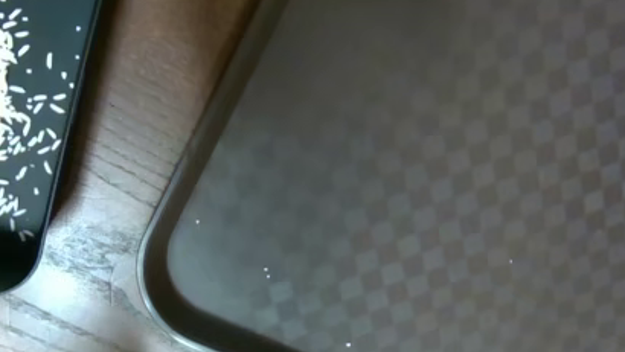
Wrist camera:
depth separation pixel (128, 121) to pixel (256, 336) (centimetres): 3.8
pixel (575, 159) observed depth (centimetres): 30.2
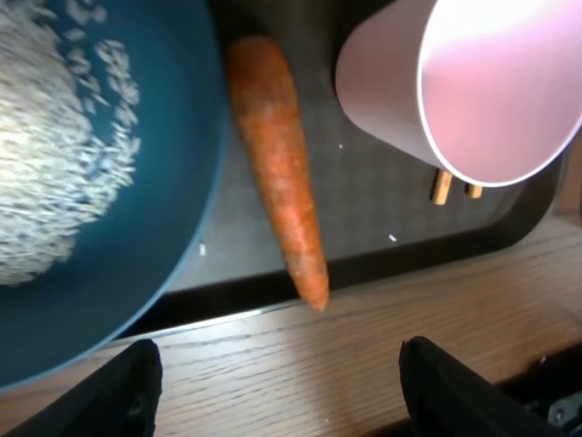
depth separation pixel (85, 416) to pixel (223, 109) (centimetres): 7.9
pixel (309, 291) observed depth (centimetres): 20.2
